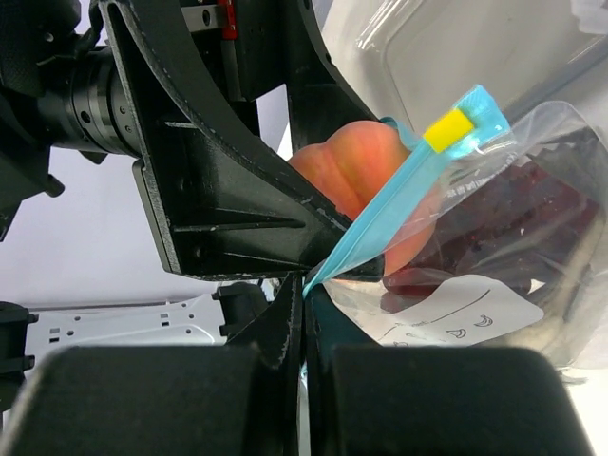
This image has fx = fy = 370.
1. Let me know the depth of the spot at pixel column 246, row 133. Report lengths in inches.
5.0
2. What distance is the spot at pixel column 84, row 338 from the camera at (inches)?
14.9
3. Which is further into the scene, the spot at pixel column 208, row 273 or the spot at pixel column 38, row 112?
spot at pixel column 38, row 112
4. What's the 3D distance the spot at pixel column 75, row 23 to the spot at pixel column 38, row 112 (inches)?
2.0
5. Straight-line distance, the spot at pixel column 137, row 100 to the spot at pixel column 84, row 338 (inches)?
13.8
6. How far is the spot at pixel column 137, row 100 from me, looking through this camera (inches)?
4.5
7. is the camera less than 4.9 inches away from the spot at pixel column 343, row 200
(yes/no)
no
